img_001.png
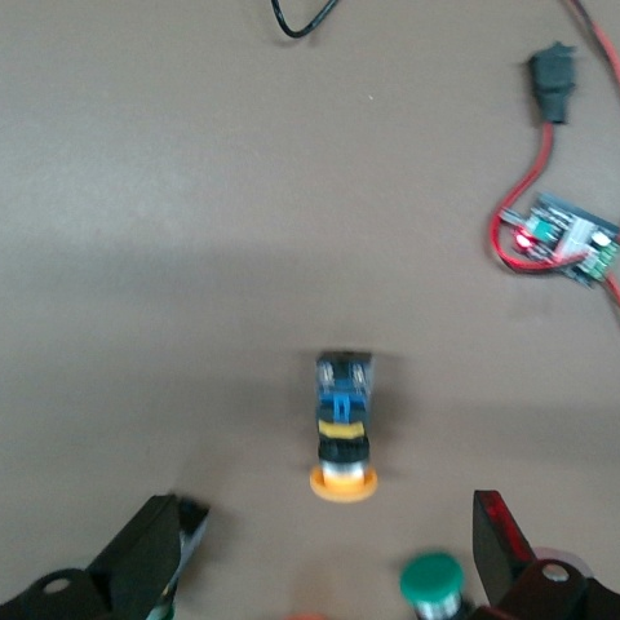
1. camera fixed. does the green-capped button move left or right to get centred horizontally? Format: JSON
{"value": "left"}
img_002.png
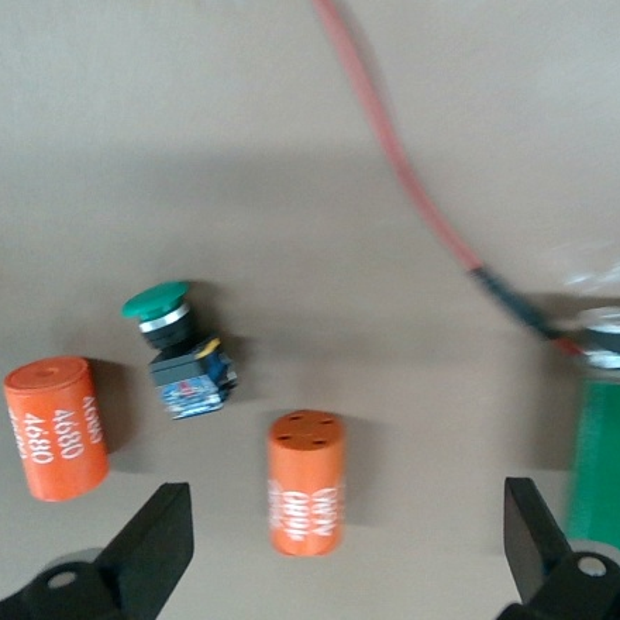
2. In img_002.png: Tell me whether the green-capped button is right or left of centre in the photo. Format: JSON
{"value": "left"}
